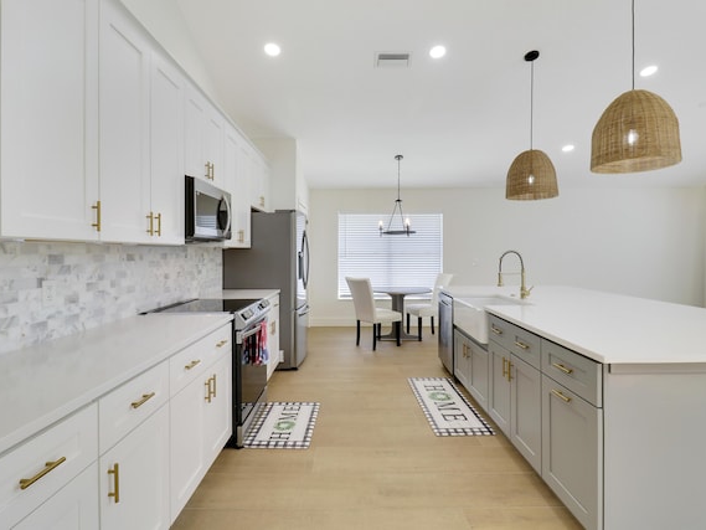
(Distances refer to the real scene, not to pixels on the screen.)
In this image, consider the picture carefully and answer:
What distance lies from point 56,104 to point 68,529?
4.36ft

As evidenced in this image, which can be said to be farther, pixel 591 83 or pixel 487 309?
pixel 591 83

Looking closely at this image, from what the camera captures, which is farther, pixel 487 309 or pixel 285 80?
pixel 285 80

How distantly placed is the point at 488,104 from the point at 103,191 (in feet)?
12.7

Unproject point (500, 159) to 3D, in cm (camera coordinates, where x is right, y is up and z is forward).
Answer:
(217, 156, 525)

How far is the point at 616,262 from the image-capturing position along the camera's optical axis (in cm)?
653

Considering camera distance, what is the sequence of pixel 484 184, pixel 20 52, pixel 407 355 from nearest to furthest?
1. pixel 20 52
2. pixel 407 355
3. pixel 484 184

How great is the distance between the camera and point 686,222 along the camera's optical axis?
6.51 meters

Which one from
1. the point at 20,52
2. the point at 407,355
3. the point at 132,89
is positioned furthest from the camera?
the point at 407,355

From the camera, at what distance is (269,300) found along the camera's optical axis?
335cm

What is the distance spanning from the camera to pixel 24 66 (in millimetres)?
1080

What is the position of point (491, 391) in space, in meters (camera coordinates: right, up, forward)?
(1.00, -0.92, 2.57)

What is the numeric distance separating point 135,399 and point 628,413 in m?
1.90

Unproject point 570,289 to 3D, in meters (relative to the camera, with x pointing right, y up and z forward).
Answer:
(2.18, -0.25, 3.60)

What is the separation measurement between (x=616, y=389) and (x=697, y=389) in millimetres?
328

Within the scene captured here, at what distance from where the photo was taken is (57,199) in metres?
1.22

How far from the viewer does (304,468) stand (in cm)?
211

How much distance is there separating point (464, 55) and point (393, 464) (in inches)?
135

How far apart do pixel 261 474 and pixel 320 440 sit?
499mm

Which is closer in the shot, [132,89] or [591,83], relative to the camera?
[132,89]

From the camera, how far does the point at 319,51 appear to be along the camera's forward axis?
318 cm

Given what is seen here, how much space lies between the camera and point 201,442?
5.78 feet

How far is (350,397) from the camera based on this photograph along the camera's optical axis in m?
3.17
